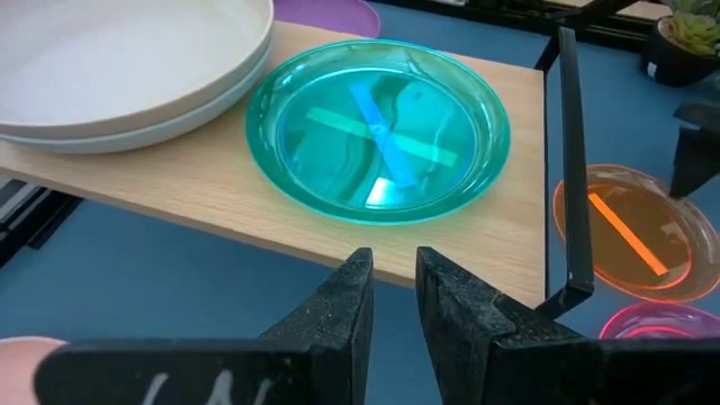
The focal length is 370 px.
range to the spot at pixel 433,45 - 21.1 inches
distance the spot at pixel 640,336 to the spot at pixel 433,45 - 17.3 inches
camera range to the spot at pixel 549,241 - 7.4 inches
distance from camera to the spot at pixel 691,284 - 12.9 inches
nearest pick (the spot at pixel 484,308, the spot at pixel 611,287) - the spot at pixel 484,308
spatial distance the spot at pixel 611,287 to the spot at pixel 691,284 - 2.9 inches
